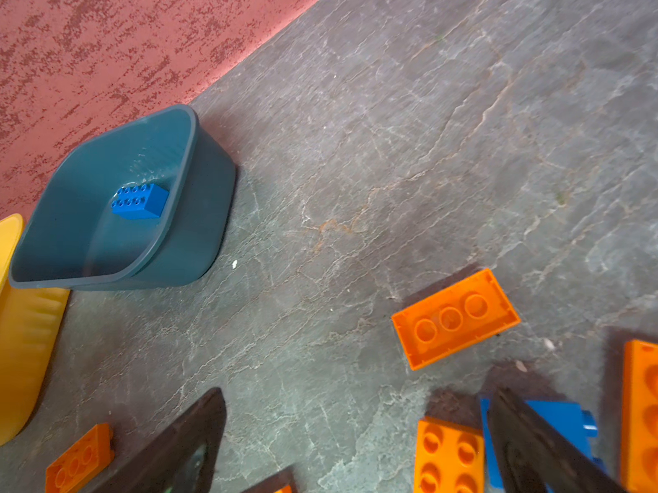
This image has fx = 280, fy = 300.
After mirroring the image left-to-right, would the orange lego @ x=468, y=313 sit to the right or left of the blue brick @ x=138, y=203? left
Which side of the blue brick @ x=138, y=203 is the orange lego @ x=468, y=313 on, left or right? right
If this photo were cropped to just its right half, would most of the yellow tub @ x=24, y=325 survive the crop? no
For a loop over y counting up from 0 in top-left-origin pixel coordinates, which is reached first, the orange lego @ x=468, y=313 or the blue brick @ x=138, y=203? the blue brick
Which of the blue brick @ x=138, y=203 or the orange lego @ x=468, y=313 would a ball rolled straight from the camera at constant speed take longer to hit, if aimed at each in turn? the blue brick
